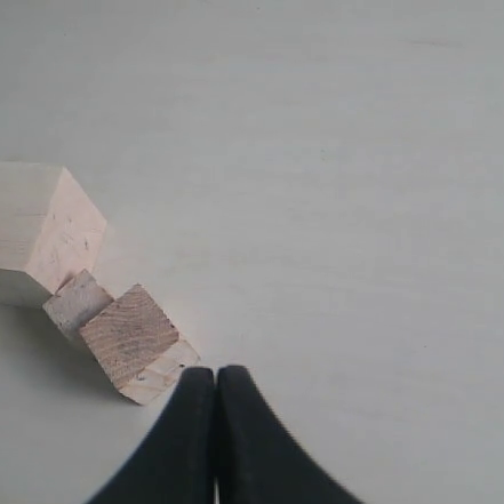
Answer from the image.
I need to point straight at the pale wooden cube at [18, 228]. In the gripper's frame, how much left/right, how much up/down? left: 0.120 meters / down: 0.038 meters
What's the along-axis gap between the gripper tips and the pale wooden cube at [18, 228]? approx. 0.244 meters
